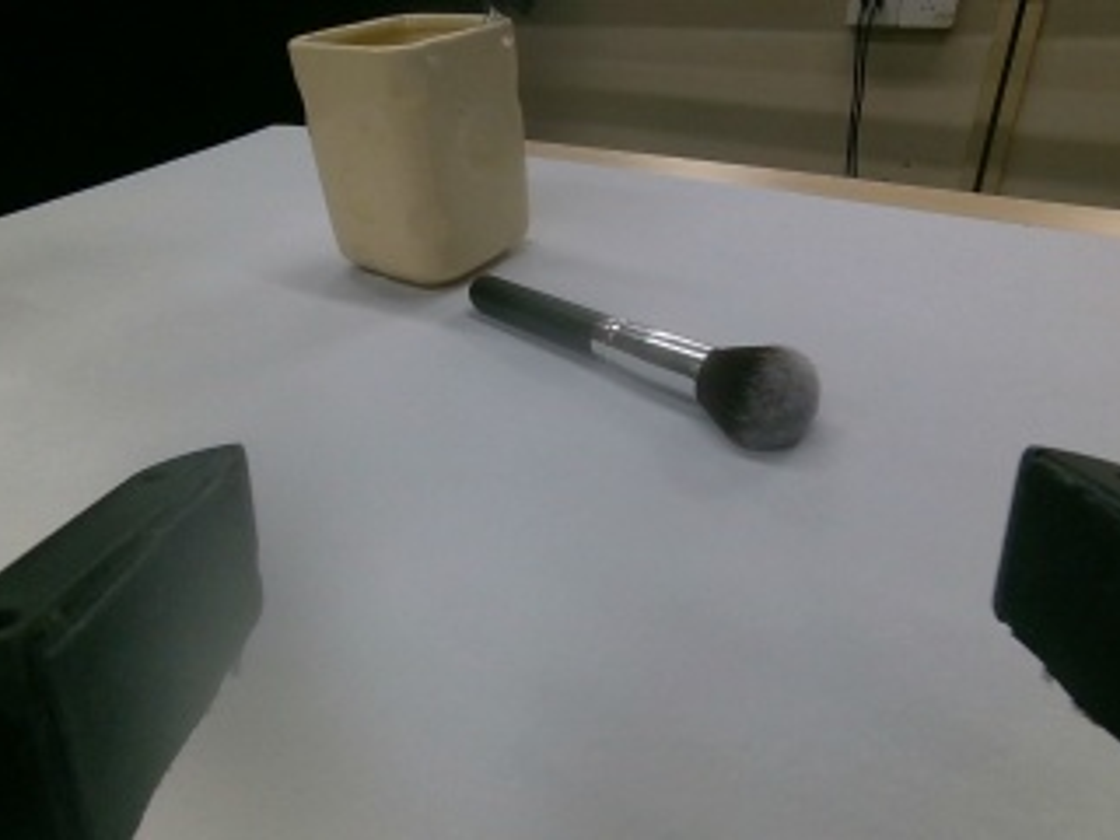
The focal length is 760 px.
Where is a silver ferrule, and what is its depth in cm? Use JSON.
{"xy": [656, 355], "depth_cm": 27.3}
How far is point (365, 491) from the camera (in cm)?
24.6
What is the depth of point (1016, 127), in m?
1.274
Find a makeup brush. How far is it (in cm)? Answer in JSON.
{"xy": [754, 383], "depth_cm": 24.1}
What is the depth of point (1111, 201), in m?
1.259
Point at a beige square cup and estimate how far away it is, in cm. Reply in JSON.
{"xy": [404, 78], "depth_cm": 30.6}
